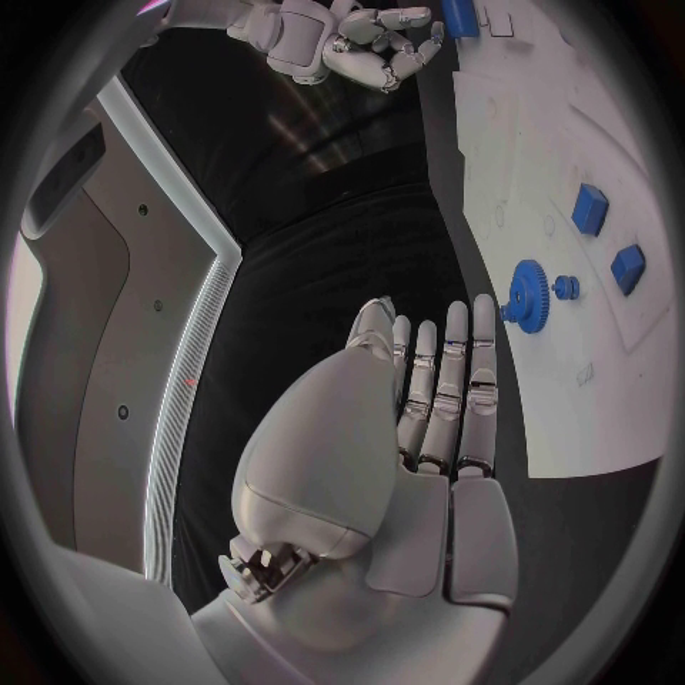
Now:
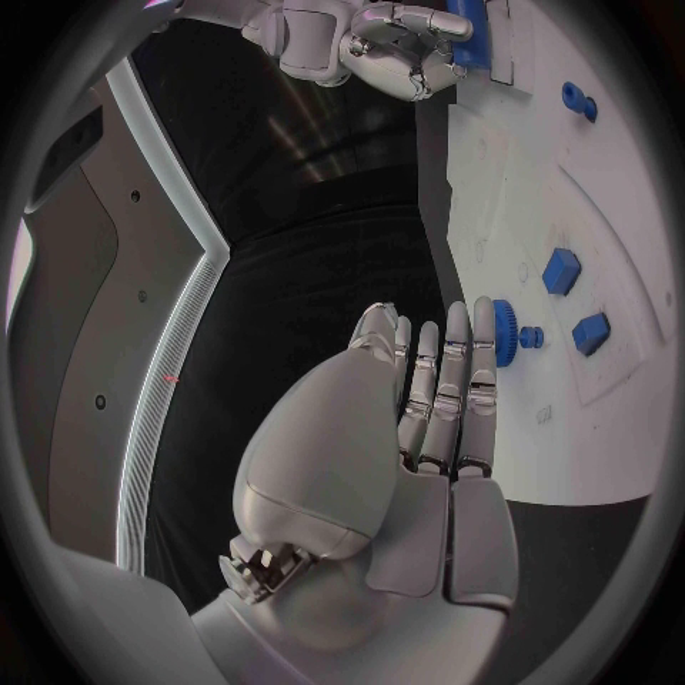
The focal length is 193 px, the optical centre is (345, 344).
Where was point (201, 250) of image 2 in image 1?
[213, 254]
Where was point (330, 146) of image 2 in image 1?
[332, 134]
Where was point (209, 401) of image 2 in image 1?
[230, 401]
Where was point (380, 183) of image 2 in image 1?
[387, 165]
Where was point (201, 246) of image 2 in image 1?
[213, 250]
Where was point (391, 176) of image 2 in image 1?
[398, 156]
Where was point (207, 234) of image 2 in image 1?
[218, 238]
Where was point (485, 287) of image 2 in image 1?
[509, 252]
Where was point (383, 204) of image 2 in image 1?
[391, 186]
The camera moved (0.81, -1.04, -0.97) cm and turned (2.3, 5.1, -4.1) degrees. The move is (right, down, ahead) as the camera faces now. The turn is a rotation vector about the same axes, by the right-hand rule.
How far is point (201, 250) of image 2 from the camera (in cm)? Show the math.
Same point in image 1: (213, 254)
Lens distortion: too large to triangulate
Estimated depth ≈ 115.5 cm
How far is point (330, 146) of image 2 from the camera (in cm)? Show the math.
Same point in image 1: (332, 134)
Lens distortion: too large to triangulate
Estimated depth ≈ 82.2 cm
